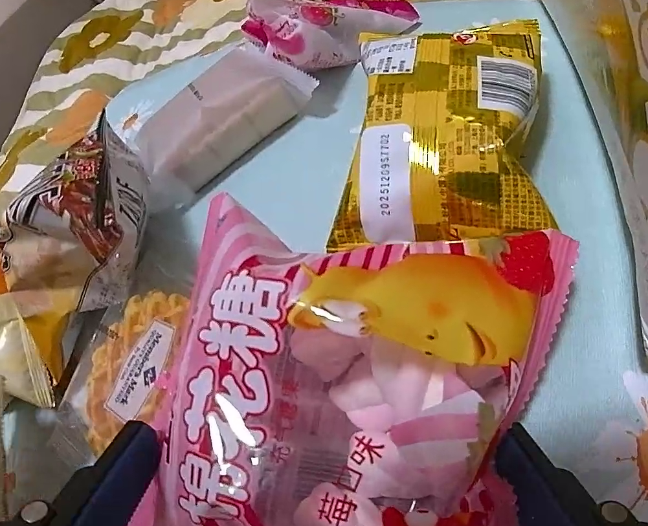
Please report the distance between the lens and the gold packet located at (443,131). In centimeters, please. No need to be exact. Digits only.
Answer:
13
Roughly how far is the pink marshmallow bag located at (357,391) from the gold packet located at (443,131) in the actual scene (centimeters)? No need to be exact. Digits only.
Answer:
9
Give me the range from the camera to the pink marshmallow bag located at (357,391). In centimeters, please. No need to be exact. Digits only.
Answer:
9
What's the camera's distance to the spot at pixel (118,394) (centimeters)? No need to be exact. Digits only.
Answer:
14
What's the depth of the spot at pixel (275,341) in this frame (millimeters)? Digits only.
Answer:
99
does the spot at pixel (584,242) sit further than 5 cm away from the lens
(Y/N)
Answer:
Y
